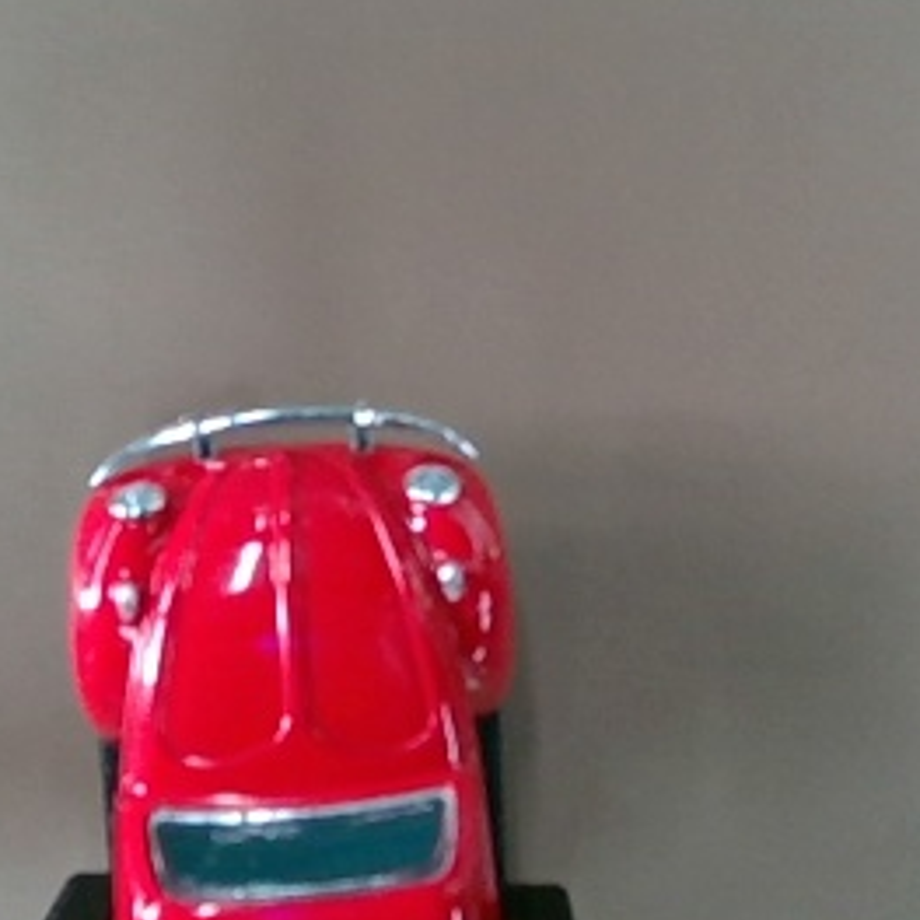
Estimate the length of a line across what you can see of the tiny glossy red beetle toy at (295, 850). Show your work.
Physical size ≈ 3.8 cm
Edges: (113, 850), (494, 850)
Size in the image = 494 - 113 = 381 px
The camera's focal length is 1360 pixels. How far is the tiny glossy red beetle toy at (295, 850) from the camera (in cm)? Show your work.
Depth = focal length * physical size / size in the image = 1360 * 3.8 / 381 = 13.6 cm
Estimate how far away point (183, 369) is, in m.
0.181
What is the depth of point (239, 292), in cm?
18.2
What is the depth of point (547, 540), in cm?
18.6
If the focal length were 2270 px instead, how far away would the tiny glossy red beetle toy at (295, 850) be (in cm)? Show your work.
Depth = focal length * physical size / size in the image = 2270 * 3.8 / 381 = 22.6 cm
